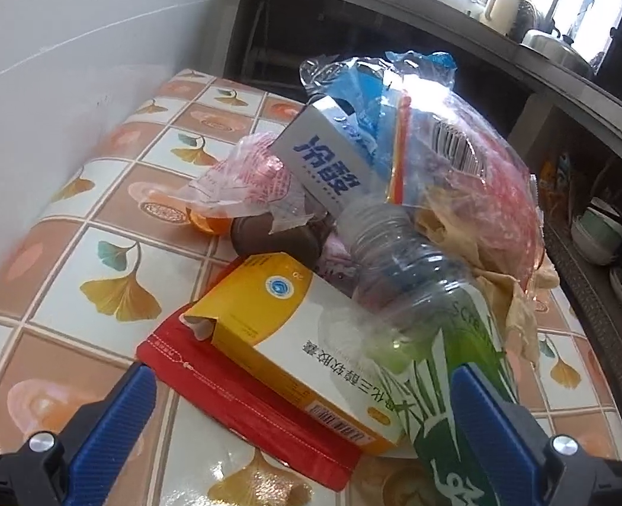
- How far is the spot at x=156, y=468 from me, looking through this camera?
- 142 millimeters
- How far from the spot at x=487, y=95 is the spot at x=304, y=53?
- 792 millimeters
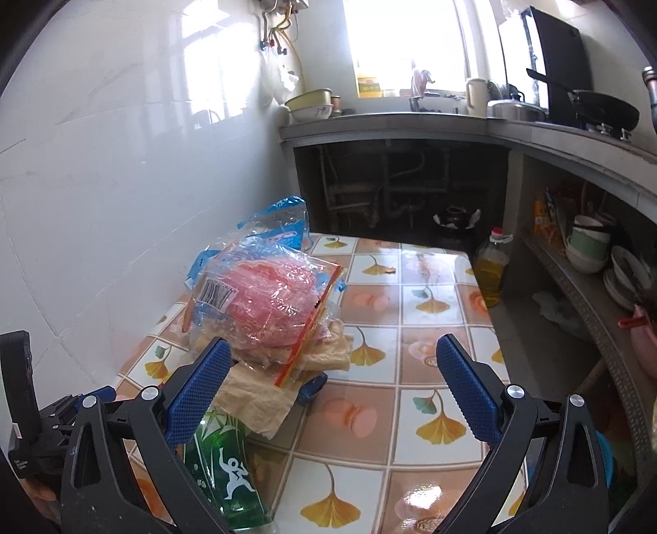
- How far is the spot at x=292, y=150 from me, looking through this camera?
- 1081 millimeters
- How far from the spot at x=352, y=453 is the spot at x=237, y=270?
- 214 millimeters
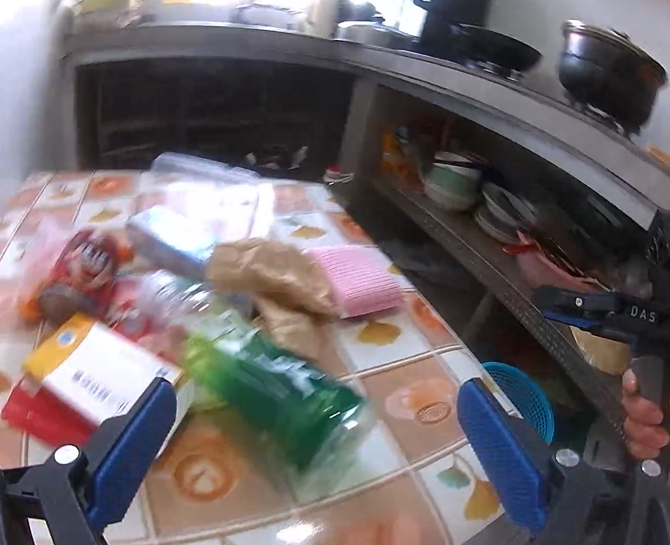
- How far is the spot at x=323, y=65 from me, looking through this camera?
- 1119 millimeters
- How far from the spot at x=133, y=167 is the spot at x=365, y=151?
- 1074 millimeters
